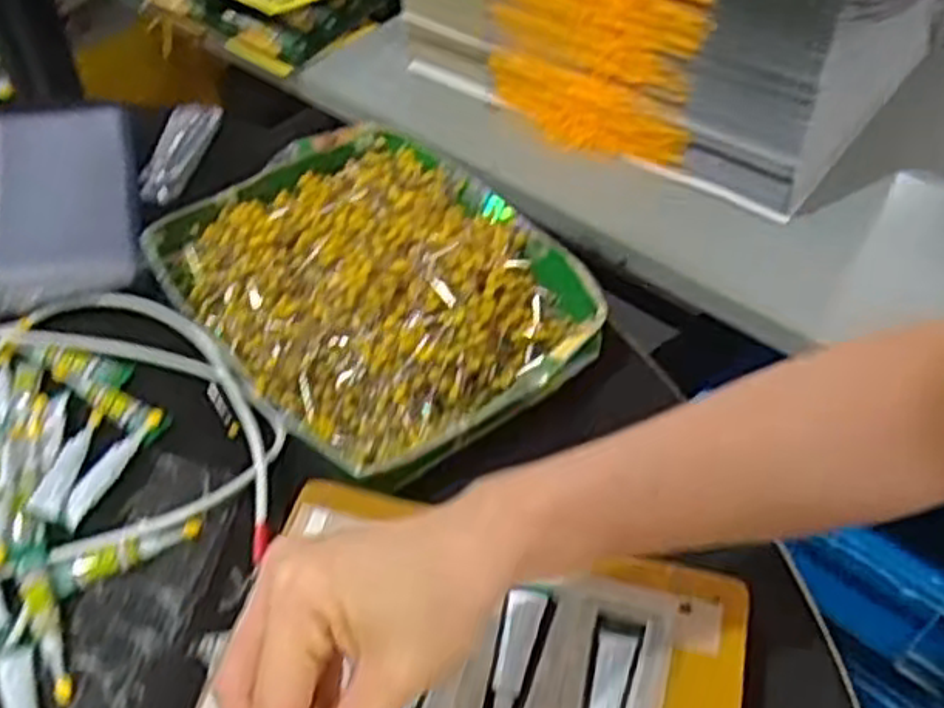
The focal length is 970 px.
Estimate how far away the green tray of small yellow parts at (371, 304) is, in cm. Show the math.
Edge pixels: (271, 160), (500, 422)
True size: about 22.5 cm
Size in the image = sqrt((500 - 271)^2 + (422 - 160)^2) = 348 px
Depth = focal length * true size / size in the image = 970 * 22.5 / 348 = 62.7 cm
